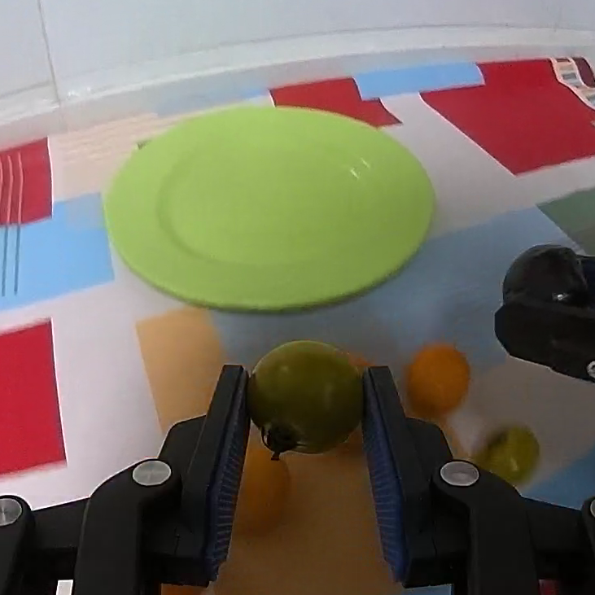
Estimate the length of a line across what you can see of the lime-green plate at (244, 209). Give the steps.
Real span ≈ 21.4 cm
Edges: (104, 208), (432, 208)
Span in pixels = 432 - 104 = 328 px
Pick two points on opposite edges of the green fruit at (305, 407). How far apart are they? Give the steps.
Real span ≈ 2.6 cm
Edges: (300, 341), (310, 452)
Span in pixels = sqrt((310 - 300)^2 + (452 - 341)^2) = 111 px
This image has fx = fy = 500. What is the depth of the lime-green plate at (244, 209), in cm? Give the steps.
Depth = focal length * real span / span in pixels = 500 * 21.4 / 328 = 32.6 cm
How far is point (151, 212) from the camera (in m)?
0.316
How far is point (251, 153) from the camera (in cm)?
38.0
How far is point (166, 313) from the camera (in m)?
0.271
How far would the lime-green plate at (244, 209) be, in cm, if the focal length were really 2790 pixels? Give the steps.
Depth = focal length * real span / span in pixels = 2790 * 21.4 / 328 = 182.0 cm
